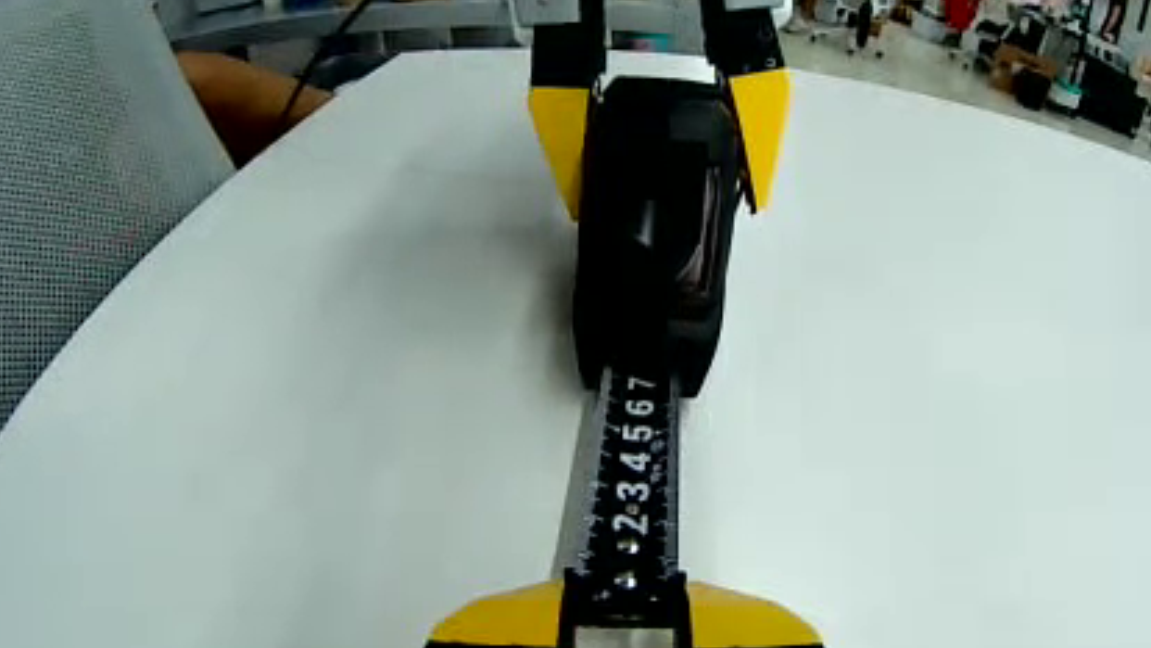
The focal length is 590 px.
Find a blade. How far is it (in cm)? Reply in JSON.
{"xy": [626, 565], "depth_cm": 12.2}
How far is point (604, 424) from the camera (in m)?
0.156
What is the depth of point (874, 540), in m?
0.151
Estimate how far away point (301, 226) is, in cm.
26.0
